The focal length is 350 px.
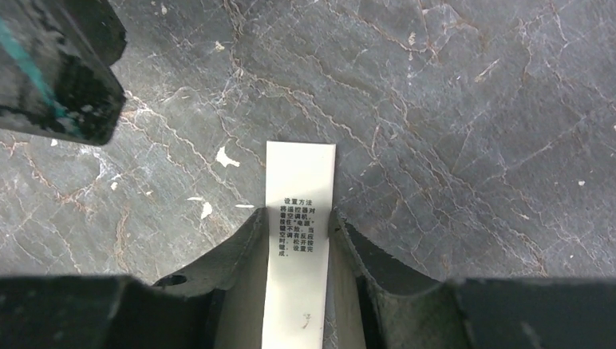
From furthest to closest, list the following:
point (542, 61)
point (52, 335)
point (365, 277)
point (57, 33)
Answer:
point (542, 61) → point (365, 277) → point (57, 33) → point (52, 335)

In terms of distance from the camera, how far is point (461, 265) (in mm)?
157

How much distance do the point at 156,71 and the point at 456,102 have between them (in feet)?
0.41

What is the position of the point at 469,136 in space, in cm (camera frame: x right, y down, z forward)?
(6.8, -1.6, 14.7)

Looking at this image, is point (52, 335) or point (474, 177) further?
point (474, 177)

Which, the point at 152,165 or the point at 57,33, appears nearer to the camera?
the point at 57,33

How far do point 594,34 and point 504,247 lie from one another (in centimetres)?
9.5

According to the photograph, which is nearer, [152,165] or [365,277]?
[365,277]

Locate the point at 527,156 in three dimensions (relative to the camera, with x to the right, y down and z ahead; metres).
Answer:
(0.094, -0.007, 0.148)

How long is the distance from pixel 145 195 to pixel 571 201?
188 millimetres

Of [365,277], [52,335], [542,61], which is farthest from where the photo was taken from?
[542,61]

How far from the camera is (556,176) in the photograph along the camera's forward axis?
0.15m

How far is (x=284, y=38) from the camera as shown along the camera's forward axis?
14.0 cm

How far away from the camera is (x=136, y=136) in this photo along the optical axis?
14.7 cm

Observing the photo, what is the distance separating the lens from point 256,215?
13.3cm

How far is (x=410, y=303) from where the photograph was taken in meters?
0.04

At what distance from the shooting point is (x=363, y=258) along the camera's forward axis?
9.0 cm

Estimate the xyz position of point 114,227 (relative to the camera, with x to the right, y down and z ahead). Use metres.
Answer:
(-0.088, 0.024, 0.155)

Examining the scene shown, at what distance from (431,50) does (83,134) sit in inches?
5.00

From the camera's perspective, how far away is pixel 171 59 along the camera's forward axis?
141 millimetres

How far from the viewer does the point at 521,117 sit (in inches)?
5.72

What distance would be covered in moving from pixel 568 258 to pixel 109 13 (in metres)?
0.21

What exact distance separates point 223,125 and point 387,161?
0.235ft
